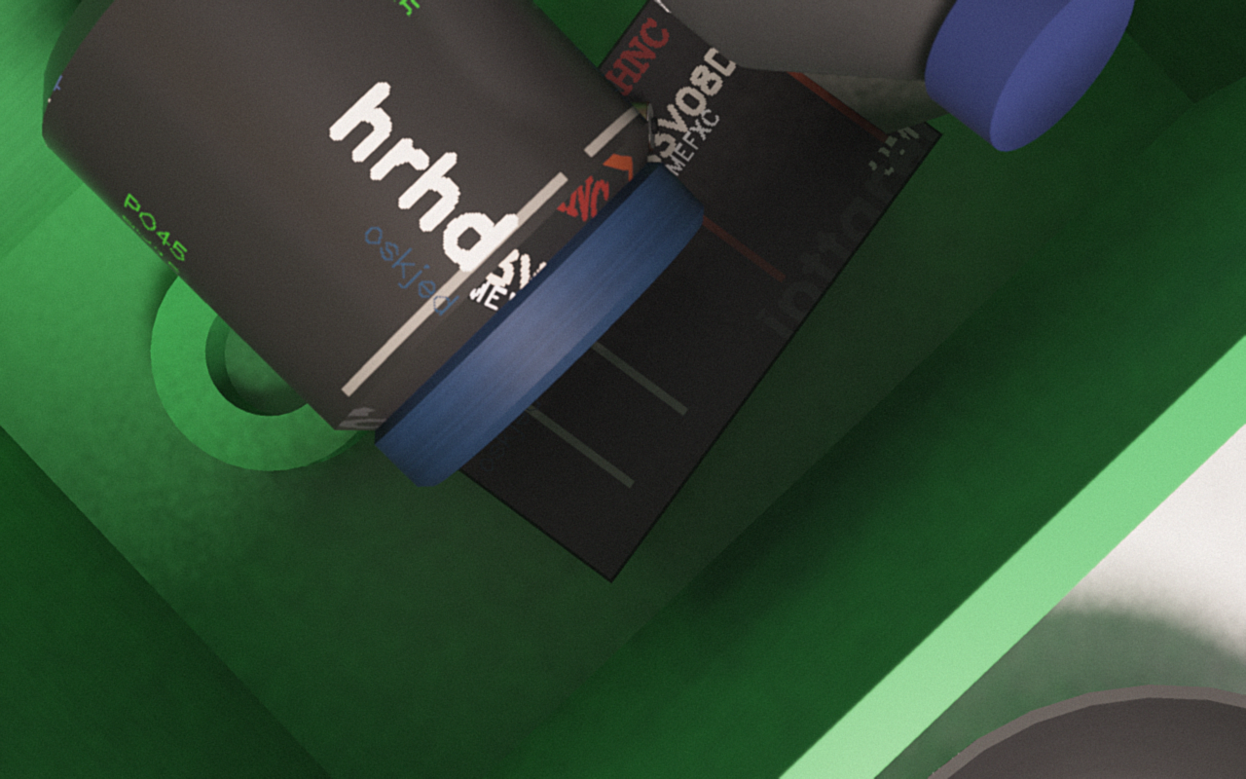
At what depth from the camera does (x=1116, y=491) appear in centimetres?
18.5

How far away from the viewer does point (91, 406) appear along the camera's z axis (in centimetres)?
40.2

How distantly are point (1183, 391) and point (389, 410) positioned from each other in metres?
0.135

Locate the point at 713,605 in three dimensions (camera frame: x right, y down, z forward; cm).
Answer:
(2.0, 4.7, 33.8)

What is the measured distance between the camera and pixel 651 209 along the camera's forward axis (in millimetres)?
265

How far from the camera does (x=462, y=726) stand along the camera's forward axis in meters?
0.401

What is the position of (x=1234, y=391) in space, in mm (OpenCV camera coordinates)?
(74, 0, 185)

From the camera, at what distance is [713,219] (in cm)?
33.0

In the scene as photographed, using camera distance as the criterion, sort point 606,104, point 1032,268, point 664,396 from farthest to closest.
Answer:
point 1032,268 > point 664,396 > point 606,104

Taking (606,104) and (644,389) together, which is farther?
(644,389)

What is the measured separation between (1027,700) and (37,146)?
28.4cm

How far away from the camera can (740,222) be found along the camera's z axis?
12.98 inches

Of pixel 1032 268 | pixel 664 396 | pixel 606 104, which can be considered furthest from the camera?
pixel 1032 268

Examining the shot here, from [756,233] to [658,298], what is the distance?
0.025 m

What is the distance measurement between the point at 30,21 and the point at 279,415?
125 millimetres

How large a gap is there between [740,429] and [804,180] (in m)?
0.091

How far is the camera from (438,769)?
15.80 inches

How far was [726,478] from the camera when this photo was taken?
40.2 cm

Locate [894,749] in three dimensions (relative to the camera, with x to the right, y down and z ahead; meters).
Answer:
(0.033, 0.043, 0.185)

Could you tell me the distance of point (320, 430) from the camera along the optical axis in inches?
15.08

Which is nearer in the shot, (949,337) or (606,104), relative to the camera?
(606,104)

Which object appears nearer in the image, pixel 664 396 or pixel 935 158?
pixel 664 396

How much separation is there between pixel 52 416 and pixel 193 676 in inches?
3.20
